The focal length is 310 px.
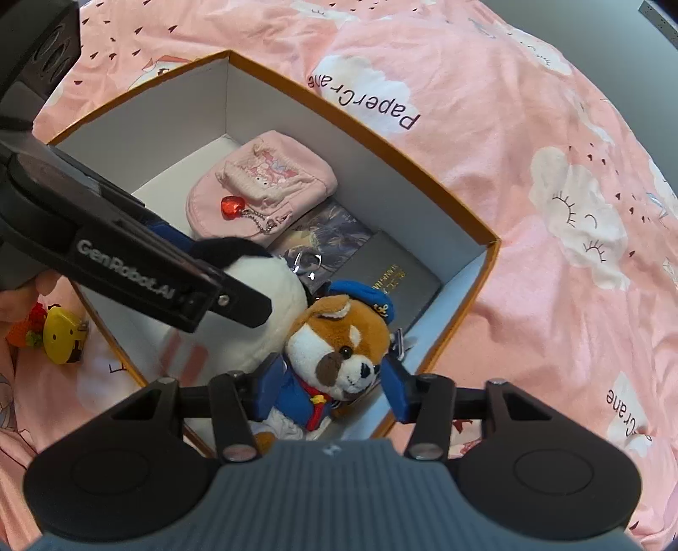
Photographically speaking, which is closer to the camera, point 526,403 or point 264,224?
point 526,403

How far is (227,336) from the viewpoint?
0.18 m

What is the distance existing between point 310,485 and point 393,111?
340 millimetres

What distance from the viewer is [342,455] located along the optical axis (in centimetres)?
5.3

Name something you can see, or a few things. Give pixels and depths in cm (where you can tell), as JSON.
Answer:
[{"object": "dog plush", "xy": [339, 343], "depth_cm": 18.6}, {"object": "yellow toy", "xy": [61, 341]}, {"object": "orange-rimmed box", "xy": [461, 221], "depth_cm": 21.3}]

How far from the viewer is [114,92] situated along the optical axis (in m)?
0.29

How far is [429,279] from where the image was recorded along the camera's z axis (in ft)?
0.87

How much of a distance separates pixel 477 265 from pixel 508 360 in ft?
0.29

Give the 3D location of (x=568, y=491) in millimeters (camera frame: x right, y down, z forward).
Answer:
(42, 37, 36)

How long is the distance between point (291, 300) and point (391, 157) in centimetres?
12.5

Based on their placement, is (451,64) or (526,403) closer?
(526,403)

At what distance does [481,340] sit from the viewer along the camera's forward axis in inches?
9.63

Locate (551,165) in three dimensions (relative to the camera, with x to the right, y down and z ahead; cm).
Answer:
(28.5, -15.6, 32.3)

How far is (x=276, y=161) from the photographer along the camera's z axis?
0.821ft

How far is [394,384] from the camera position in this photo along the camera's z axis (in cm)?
10.8

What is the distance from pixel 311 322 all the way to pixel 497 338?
16.2cm

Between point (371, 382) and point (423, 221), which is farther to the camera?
point (423, 221)

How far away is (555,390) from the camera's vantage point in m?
0.21
